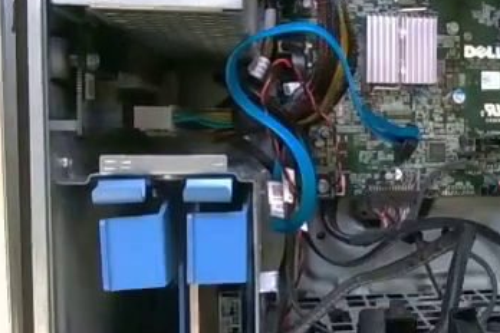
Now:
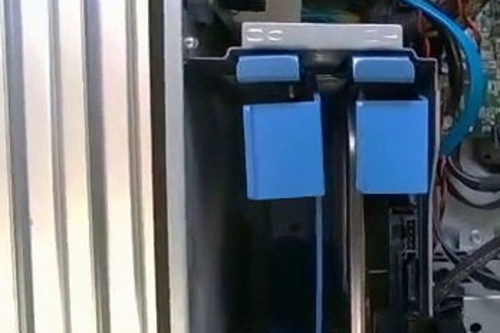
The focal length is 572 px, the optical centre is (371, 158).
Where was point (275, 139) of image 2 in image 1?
[125, 244]
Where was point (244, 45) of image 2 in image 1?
[102, 172]
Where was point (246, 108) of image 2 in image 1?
[101, 222]
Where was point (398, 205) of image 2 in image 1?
[227, 290]
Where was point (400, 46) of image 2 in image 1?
[225, 171]
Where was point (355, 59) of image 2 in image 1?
[188, 182]
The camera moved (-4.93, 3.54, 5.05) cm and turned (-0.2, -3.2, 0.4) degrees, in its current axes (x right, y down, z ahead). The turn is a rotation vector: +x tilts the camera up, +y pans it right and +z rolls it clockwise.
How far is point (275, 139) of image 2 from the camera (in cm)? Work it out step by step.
Match in image 1: (125, 244)
Lens distortion: small
Without the rotation = (125, 244) rotated by (0.2, 3.2, -0.4) degrees = (163, 242)
Parallax in x = 163 - 275 = -112 px
Pixels from centre = 163 - 371 = -208 px
Depth = (focal length * move right - pixels from centre * move ahead) / parallax = (572 * (-4.93) - (-208) * 5.05) / (-112) = (-2819.96 - (-1050.4)) / (-112) = -1769.56 / (-112) = 15.8 cm
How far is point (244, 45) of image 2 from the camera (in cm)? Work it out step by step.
Match in image 1: (102, 172)
Lens distortion: small
Without the rotation = (102, 172) rotated by (0.2, 3.2, -0.4) degrees = (140, 171)
Parallax in y = 171 - 45 = 126 px
Pixels from centre = 171 - 158 = 13 px
Depth = (focal length * move down - pixels from centre * move ahead) / parallax = (572 * 3.54 - 13 * 5.05) / 126 = (2024.88 - 65.65) / 126 = 1959.23 / 126 = 15.5 cm
